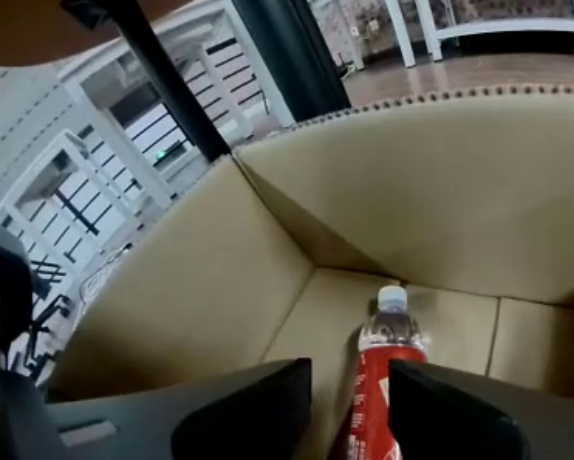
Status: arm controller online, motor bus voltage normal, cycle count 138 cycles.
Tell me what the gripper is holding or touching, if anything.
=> Nothing clearly held; bottle between its fingers
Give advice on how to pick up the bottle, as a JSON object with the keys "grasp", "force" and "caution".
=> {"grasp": "close the fingers around the sides of the body", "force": "gentle but firm", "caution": "avoid crushing the plastic or bumping the box walls"}
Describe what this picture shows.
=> A gripper reaches into an open cardboard box towards a clear bottle with a white cap and a red label, with white furniture frames and dark poles in the room beyond.
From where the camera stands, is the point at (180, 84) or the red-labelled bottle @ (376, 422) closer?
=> red-labelled bottle @ (376, 422)
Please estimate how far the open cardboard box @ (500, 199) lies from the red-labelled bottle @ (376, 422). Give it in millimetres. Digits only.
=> 178
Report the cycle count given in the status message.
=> The cycle count is 138 cycles.
